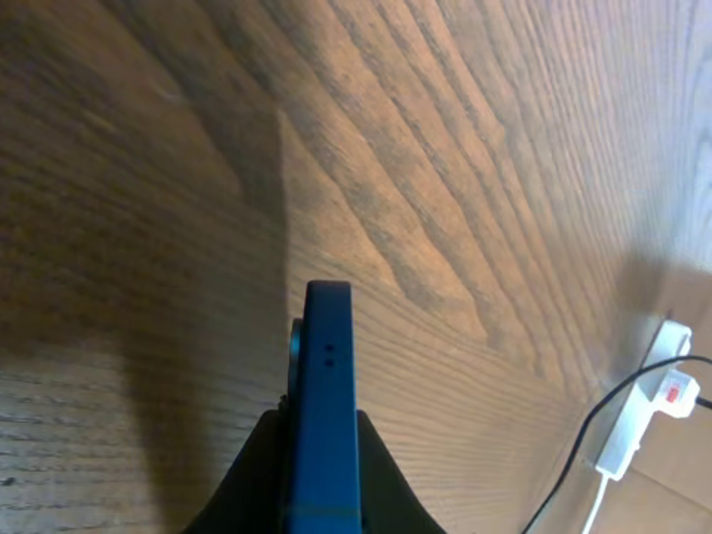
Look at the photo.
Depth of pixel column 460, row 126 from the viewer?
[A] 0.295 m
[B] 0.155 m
B
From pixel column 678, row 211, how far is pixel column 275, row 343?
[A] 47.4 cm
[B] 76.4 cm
A
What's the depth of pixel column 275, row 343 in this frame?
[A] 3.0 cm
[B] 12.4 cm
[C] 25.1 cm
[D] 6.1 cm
B
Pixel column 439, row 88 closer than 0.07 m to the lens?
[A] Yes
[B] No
B
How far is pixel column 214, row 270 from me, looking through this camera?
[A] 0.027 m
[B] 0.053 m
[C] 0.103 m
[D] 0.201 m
C
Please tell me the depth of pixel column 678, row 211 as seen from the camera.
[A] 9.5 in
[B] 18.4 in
B
